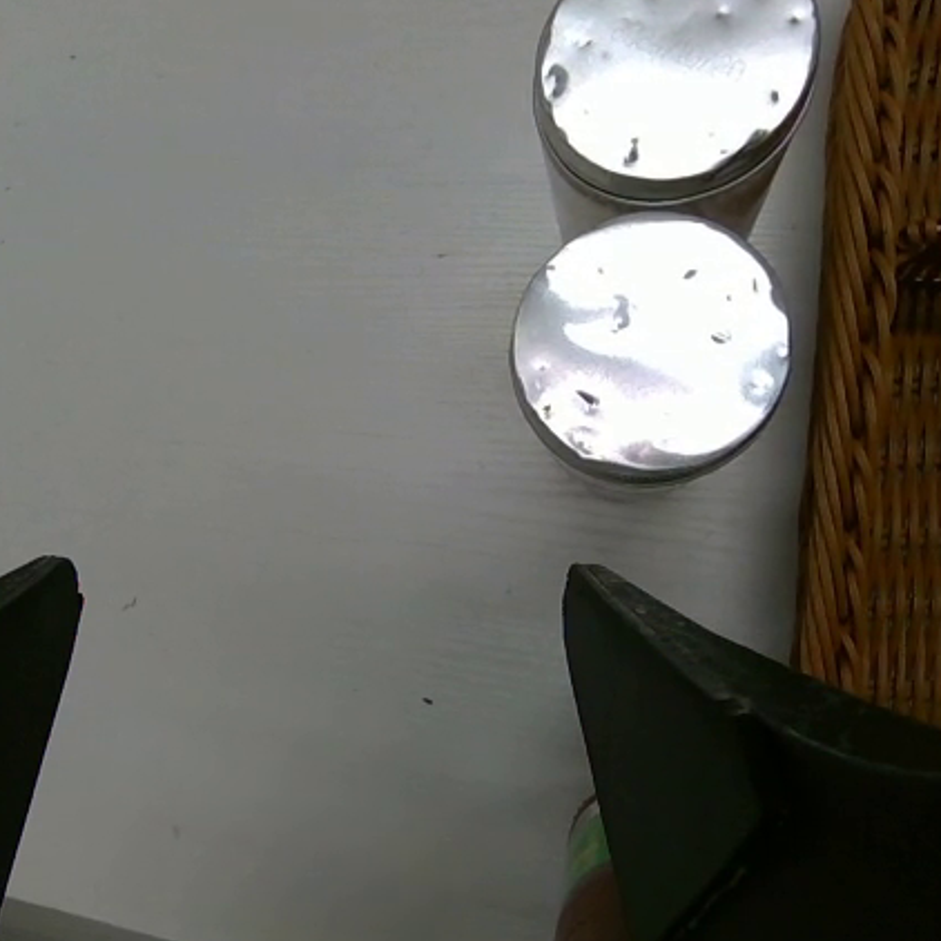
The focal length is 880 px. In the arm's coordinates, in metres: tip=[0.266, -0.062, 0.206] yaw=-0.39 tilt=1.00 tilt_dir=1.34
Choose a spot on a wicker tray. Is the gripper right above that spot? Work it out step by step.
Wicker tray: pixel (939, 502)
Going straight down, the gripper lands at: (463, 572)
Error right in the picture ≈ 0.161 m
Error up in the picture ≈ 0.023 m
Picture right, in the arm's axes = (cos(yaw), sin(yaw)) = (cos(-0.39), sin(-0.39)) = (0.925, -0.380)
Picture up, in the arm's axes = (-sin(yaw), cos(yaw)) = (0.380, 0.925)
Move = error right · picture right + error up · picture up = 0.161 · (0.925, -0.380) + 0.023 · (0.380, 0.925) = (0.158, -0.040) m
Target = tip + move = (0.266, -0.062) + (0.158, -0.040) = (0.424, -0.102) m
Distance to move = √(0.158² + (-0.040)²) = 0.163 m
Lined up (within 0.02 m)? 0.163 ≥ 0.02, so no
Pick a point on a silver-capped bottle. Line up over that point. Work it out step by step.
Silver-capped bottle: pixel (678, 56)
Going straight down, the gripper lands at: (463, 572)
Error right in the picture ≈ 0.067 m
Error up in the picture ≈ 0.110 m
Picture right, in the arm's axes = (cos(yaw), sin(yaw)) = (cos(-0.39), sin(-0.39)) = (0.925, -0.380)
Picture up, in the arm's axes = (-sin(yaw), cos(yaw)) = (0.380, 0.925)
Move = error right · picture right + error up · picture up = 0.067 · (0.925, -0.380) + 0.110 · (0.380, 0.925) = (0.104, 0.076) m
Target = tip + move = (0.266, -0.062) + (0.104, 0.076) = (0.370, 0.014) m
Distance to move = √(0.104² + 0.076²) = 0.129 m
Lined up before moving (within 0.02 m)? 0.129 ≥ 0.02, so no
